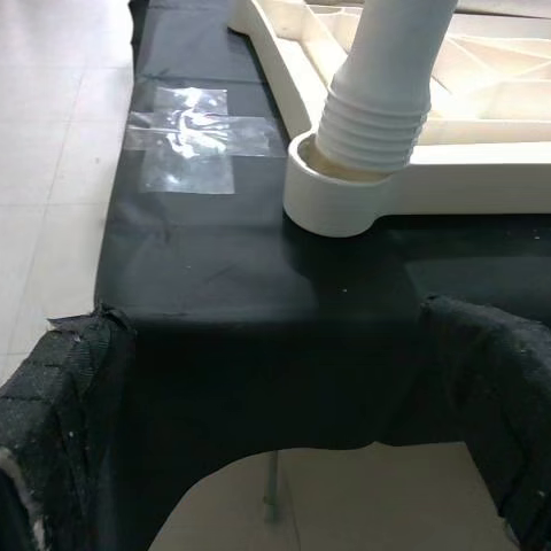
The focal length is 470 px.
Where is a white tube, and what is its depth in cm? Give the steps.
Pixel: (377, 106)
Opposite edges: (341, 68), (429, 94)
Span in pixels = sqrt((429 - 341)^2 + (94 - 68)^2) = 92 px
Physical span: about 3.7 cm
Depth = focal length * physical span / span in pixels = 470 * 3.7 / 92 = 18.9 cm
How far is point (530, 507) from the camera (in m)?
0.07
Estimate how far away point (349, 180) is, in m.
0.22
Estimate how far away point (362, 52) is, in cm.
18.5
